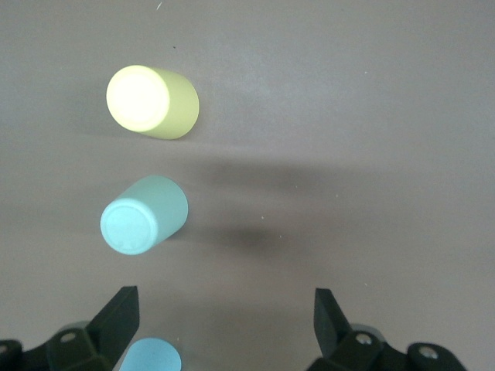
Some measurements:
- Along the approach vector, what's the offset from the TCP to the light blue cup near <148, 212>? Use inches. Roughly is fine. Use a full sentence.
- The remaining forward travel before the fingers are even with the light blue cup near <148, 212> is 5 in.
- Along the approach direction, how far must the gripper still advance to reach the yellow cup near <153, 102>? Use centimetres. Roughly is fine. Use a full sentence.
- The forward offset of the yellow cup near <153, 102> from the gripper's fingertips along the gripper's pointing direction is 11 cm.
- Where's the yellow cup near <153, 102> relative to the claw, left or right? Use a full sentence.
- From the hand's current position, the yellow cup near <153, 102> is to the left.
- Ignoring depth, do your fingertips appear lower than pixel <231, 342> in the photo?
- No.
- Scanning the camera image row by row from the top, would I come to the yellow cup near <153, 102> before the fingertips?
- Yes.
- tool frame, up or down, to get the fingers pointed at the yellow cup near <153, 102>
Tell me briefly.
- You'd move up.
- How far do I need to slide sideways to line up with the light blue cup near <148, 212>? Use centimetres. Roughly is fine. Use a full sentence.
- The left/right gap between the gripper fingers and the light blue cup near <148, 212> measures 8 cm left.
